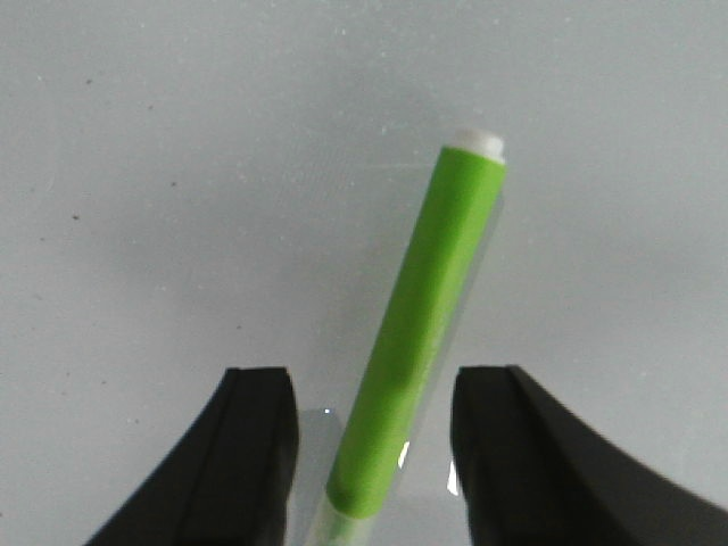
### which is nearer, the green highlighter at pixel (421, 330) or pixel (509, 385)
pixel (509, 385)

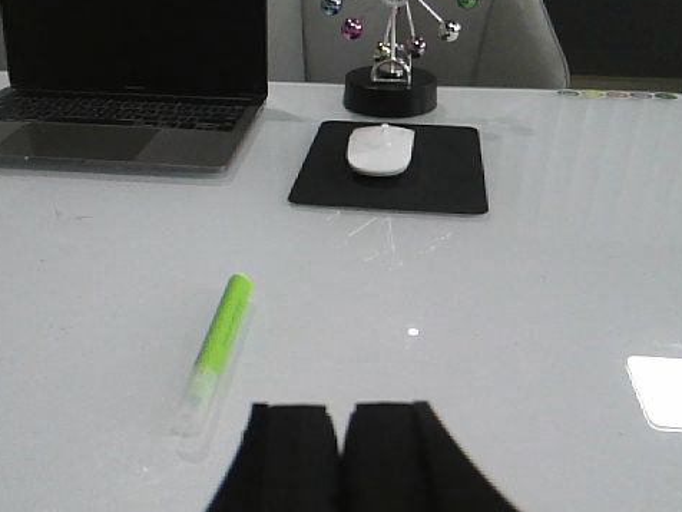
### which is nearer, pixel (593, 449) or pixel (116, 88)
pixel (593, 449)

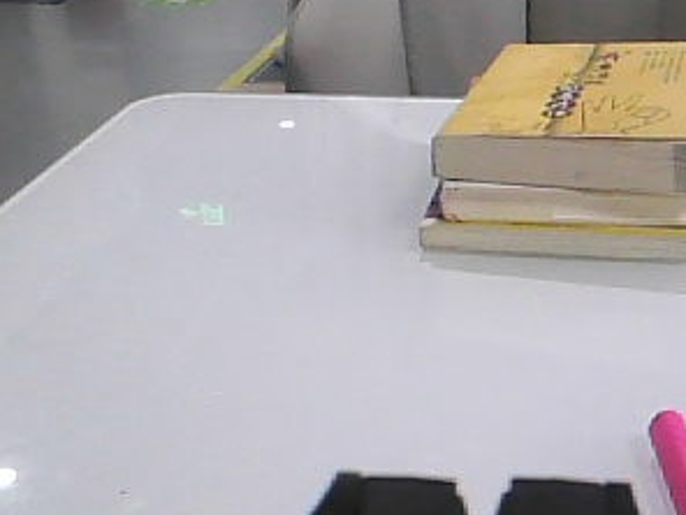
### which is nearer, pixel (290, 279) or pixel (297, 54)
pixel (290, 279)

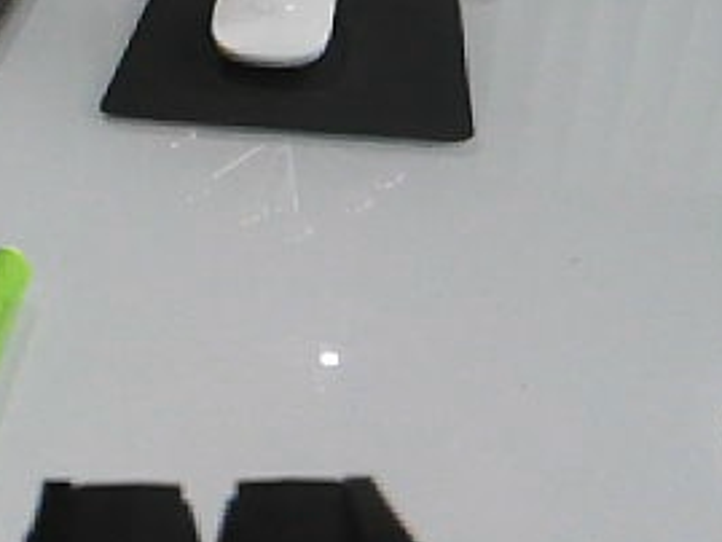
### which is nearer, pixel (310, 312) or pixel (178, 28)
pixel (310, 312)

